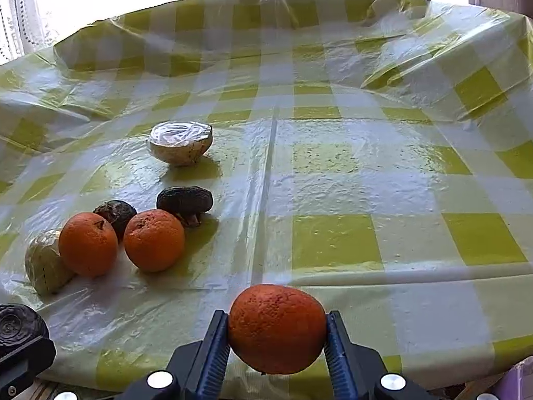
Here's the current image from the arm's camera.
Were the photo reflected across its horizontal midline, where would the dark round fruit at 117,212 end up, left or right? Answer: Left.
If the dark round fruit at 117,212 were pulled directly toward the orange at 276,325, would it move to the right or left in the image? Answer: Right.
